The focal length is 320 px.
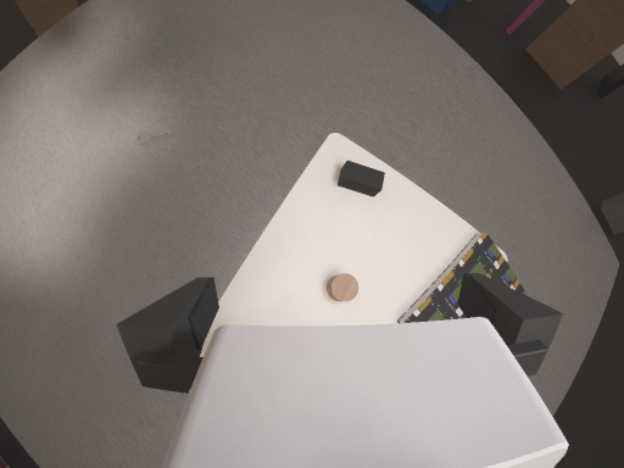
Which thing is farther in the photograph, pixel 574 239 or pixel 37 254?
pixel 574 239

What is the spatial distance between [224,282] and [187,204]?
0.124 m

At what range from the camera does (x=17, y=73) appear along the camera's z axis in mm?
415

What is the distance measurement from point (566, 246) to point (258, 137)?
665 mm

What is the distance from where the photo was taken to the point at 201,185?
44.5 centimetres

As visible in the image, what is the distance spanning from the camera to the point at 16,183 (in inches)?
15.21

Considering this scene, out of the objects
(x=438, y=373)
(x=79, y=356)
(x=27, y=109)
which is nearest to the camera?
(x=438, y=373)

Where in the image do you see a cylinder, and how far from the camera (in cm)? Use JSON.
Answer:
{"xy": [343, 288], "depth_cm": 42.2}

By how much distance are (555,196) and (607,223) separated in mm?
1808

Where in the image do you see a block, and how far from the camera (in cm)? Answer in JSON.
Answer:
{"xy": [361, 178], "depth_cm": 45.0}

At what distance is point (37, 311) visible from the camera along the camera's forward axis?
362 mm

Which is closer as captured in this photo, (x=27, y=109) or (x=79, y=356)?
(x=79, y=356)

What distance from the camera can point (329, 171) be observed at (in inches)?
18.96

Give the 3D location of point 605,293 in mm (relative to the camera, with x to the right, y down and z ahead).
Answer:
(732, 148, 562)

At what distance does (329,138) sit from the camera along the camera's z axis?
1.616ft

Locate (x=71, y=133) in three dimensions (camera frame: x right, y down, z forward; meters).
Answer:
(-0.406, -0.169, 0.420)

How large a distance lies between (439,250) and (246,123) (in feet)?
1.194

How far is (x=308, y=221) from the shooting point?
0.461 metres

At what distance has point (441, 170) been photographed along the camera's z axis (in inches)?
20.51
